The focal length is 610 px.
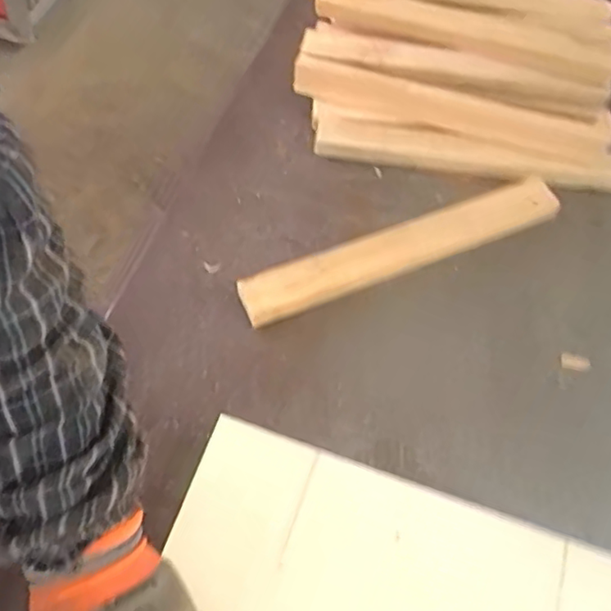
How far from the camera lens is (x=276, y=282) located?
537 mm

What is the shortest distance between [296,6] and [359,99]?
210mm

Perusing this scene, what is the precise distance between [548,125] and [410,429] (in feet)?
1.154

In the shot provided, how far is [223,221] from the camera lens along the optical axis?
59.1cm

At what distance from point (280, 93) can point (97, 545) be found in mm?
498

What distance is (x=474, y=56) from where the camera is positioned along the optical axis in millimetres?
648

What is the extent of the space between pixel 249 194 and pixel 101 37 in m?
1.426

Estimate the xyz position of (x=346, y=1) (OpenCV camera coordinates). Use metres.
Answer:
(0.046, -0.344, 0.685)

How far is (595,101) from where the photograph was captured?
649 mm

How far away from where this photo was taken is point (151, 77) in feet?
5.552

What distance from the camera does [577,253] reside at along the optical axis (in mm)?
610

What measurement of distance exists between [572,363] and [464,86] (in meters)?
0.313

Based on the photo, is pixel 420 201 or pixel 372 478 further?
pixel 420 201

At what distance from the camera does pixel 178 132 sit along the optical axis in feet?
5.245

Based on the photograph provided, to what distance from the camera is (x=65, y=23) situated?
5.894ft

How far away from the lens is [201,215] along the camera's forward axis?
61.8 cm

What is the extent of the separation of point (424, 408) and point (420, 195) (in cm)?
23.2

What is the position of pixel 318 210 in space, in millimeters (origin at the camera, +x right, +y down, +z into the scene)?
(13, -98, 629)

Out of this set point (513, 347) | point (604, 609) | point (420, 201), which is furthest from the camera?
point (420, 201)

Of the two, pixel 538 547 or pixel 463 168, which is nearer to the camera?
pixel 538 547

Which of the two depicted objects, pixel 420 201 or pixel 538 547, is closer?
pixel 538 547

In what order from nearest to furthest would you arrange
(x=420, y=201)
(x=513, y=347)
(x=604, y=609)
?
1. (x=604, y=609)
2. (x=513, y=347)
3. (x=420, y=201)

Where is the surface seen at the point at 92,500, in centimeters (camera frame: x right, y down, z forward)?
(-12.5, 11.4, 35.6)
